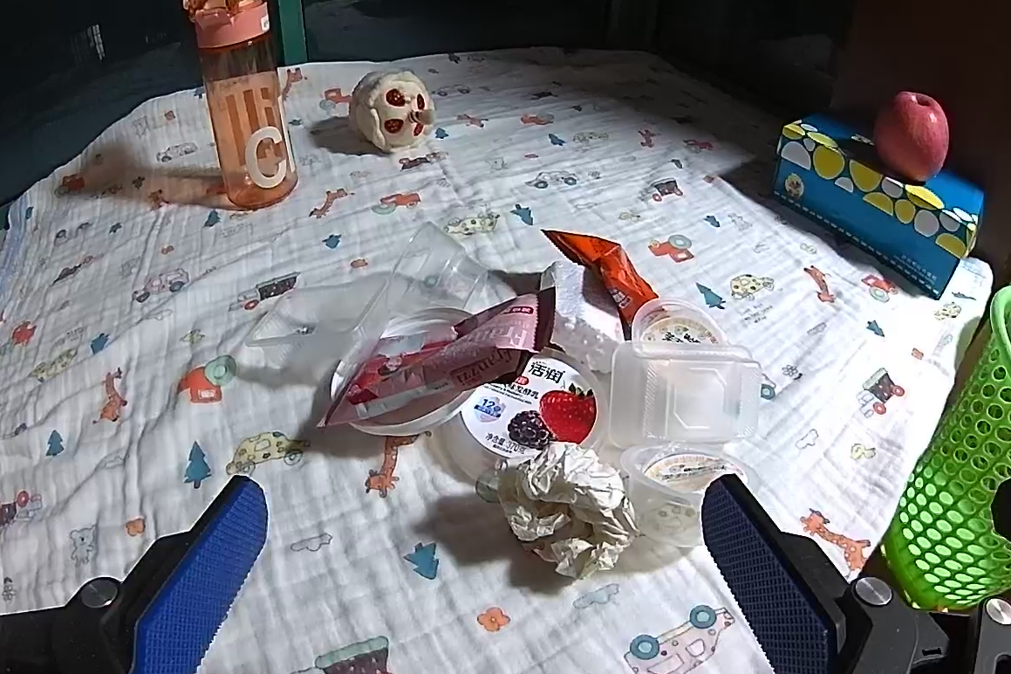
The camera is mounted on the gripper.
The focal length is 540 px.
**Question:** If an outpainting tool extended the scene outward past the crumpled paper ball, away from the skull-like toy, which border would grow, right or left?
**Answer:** right

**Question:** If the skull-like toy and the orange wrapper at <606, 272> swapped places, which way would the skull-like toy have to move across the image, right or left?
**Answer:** right

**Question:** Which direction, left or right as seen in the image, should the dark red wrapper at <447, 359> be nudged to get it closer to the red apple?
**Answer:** right

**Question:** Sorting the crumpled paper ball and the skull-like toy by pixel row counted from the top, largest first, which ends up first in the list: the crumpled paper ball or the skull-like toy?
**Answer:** the crumpled paper ball

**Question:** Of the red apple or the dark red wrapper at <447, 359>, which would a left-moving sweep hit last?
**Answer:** the dark red wrapper

